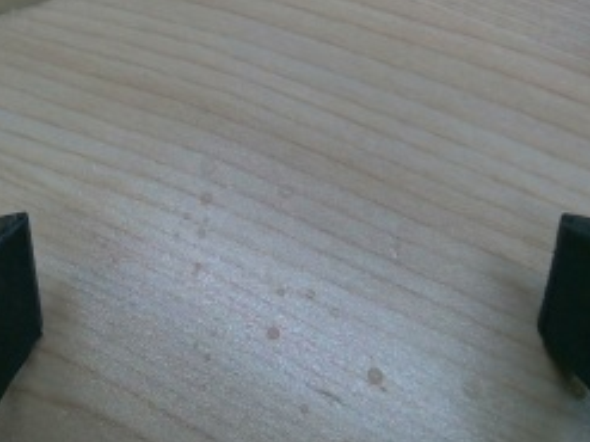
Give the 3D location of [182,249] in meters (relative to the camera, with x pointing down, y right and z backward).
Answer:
(0.006, -0.023, -0.104)

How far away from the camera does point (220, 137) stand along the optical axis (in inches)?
4.53

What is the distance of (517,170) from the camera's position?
0.386 feet

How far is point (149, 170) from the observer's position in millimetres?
110

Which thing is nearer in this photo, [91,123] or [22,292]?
[22,292]

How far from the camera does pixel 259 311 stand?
0.329 ft

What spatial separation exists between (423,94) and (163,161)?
0.205 feet

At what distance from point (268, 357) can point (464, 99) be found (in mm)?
75

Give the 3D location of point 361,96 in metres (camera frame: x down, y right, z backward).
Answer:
(-0.029, 0.015, -0.123)

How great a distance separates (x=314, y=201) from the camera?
0.363 feet

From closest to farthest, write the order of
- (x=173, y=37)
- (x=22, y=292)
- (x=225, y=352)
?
1. (x=22, y=292)
2. (x=225, y=352)
3. (x=173, y=37)

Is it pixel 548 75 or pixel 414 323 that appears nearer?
pixel 414 323

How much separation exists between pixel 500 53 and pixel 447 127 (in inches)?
1.08

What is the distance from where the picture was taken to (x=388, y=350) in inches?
3.92

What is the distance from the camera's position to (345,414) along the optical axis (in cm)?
9.4

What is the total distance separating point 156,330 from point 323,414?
0.03 m

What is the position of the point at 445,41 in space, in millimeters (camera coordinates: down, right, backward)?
(-45, 37, -132)

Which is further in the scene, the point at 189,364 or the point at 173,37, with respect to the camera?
the point at 173,37

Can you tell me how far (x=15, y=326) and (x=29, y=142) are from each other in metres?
0.05

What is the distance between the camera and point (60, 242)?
10.2 cm

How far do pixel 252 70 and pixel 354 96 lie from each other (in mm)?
25

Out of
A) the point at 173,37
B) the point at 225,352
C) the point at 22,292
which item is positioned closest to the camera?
the point at 22,292

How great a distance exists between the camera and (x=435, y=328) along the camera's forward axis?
4.02 inches
